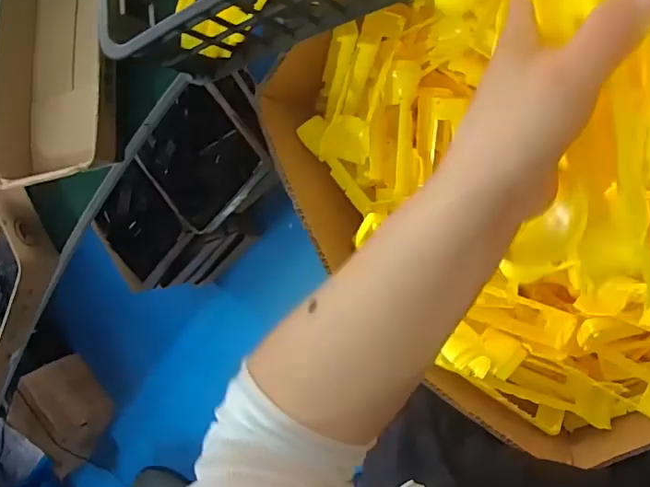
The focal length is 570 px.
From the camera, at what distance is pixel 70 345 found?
63.10 inches

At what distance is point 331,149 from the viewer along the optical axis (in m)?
0.597

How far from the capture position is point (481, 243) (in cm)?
22.3

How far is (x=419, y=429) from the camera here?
0.542 meters

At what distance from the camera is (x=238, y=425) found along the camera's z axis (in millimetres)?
286

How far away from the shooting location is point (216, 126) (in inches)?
42.40

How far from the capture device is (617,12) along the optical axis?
17.2cm

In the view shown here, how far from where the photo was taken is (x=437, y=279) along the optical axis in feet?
0.746

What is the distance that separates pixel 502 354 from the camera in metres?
0.519
